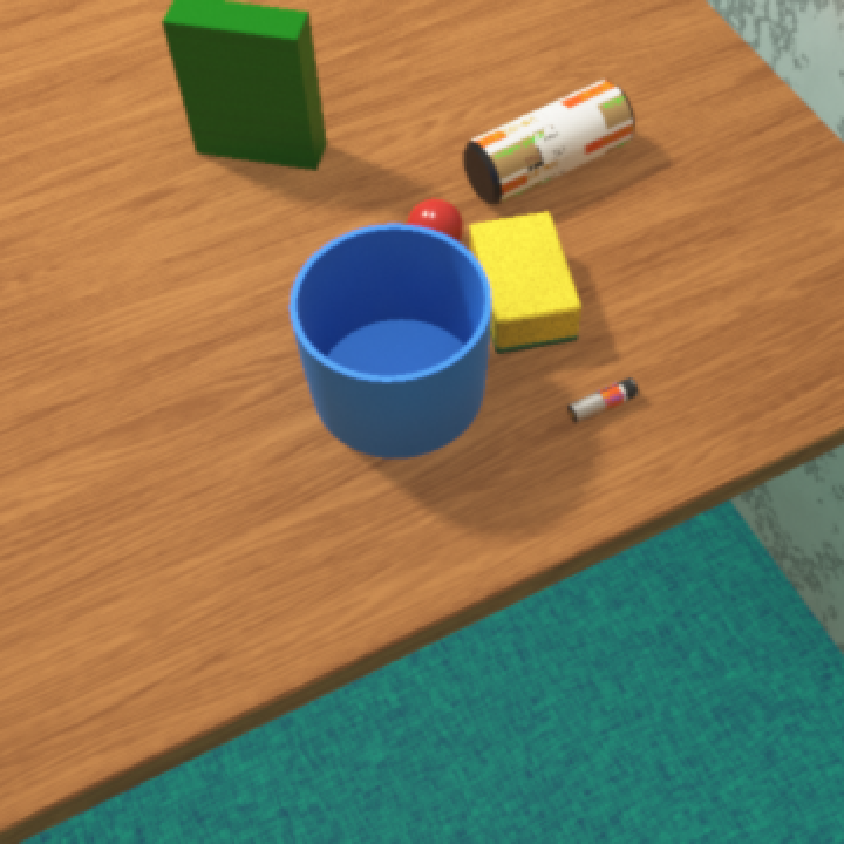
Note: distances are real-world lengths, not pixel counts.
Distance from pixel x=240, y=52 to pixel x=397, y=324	23.1 centimeters
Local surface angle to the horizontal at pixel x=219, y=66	90 deg
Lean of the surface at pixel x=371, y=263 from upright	2 deg
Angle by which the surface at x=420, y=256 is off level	89 deg
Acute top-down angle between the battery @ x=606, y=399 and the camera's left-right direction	27 deg
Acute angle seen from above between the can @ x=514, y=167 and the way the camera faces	62 deg
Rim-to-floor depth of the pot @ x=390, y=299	9.4 centimeters
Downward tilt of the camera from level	57 deg
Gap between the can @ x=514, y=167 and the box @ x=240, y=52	11.8 centimeters
